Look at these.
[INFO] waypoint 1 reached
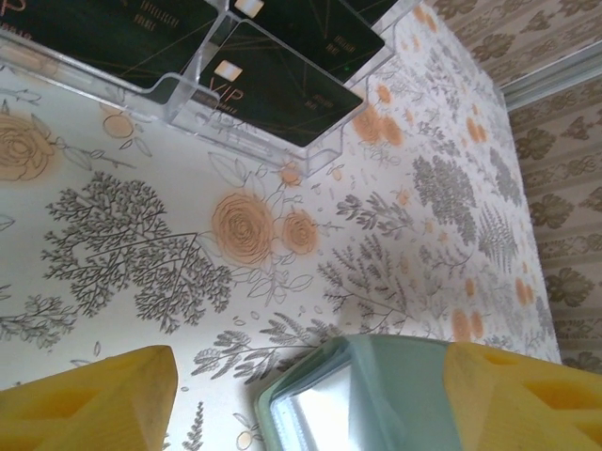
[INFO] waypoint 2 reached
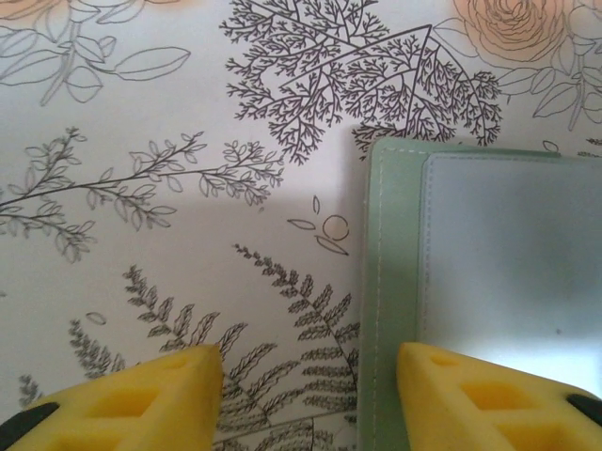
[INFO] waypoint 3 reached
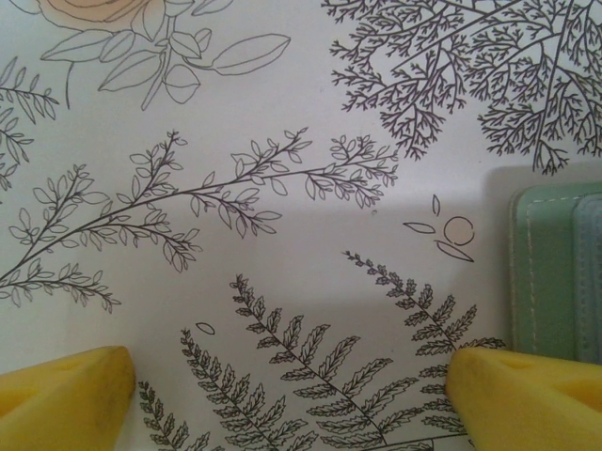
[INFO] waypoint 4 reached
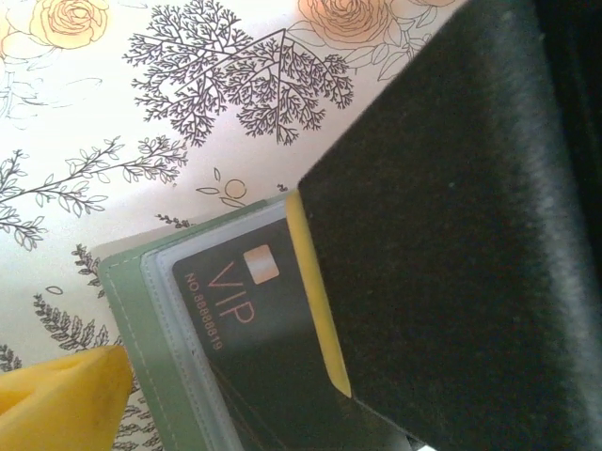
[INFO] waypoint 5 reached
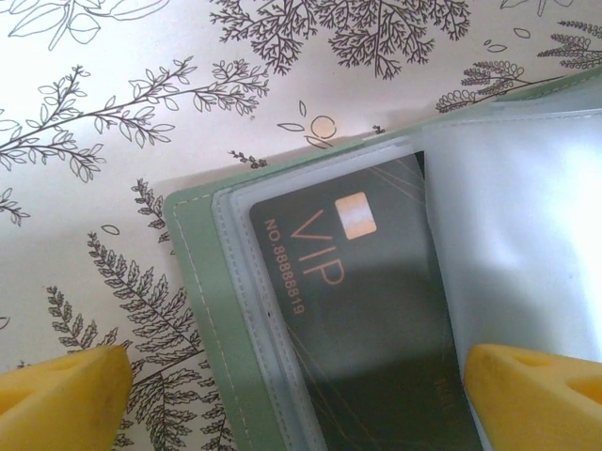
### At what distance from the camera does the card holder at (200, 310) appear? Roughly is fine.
approx. 9cm

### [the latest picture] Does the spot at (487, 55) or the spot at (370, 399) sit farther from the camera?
the spot at (487, 55)

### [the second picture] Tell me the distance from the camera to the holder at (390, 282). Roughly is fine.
approx. 10cm

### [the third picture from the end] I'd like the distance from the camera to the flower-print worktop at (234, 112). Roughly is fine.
approx. 9cm

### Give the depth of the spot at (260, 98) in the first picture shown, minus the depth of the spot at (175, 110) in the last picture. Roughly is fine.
9cm

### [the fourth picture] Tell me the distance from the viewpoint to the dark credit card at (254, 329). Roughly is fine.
approx. 11cm

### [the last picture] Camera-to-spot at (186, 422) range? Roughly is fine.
approx. 10cm

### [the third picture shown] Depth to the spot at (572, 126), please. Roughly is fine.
approx. 9cm

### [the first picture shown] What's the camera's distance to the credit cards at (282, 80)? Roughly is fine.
approx. 19cm

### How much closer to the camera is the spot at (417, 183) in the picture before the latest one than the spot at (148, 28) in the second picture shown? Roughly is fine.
6cm

